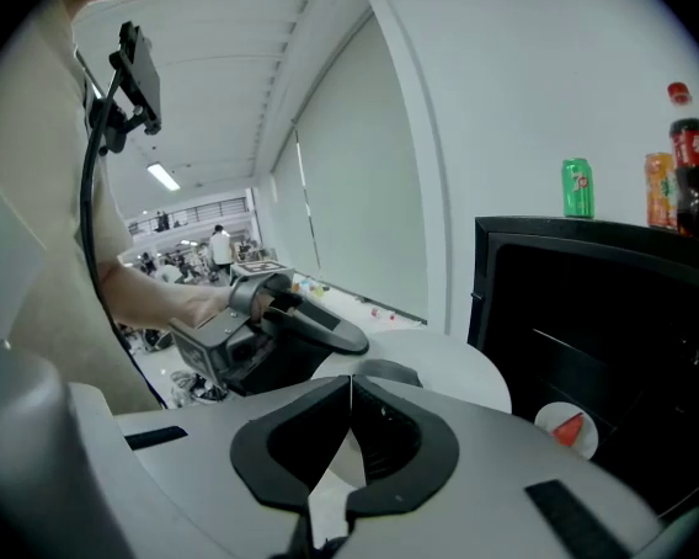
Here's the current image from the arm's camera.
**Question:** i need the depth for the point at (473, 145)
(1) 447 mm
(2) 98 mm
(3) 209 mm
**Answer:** 1

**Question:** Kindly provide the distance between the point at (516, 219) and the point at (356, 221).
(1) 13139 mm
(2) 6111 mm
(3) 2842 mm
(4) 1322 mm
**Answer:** 4

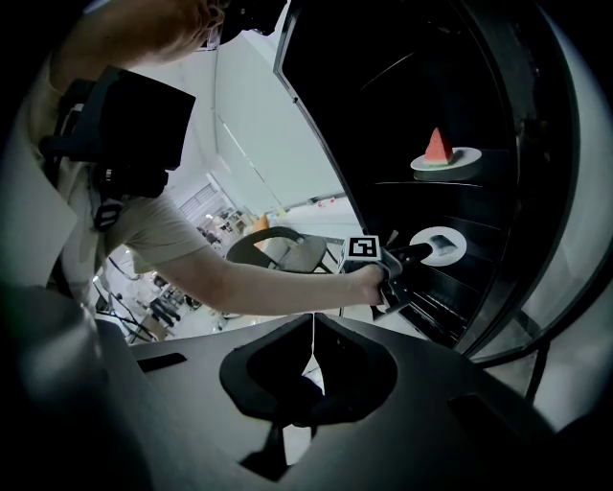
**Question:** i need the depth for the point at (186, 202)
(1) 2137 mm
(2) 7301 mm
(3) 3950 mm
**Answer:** 3

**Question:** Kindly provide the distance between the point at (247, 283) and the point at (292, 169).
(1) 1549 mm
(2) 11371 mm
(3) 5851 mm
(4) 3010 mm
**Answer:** 1

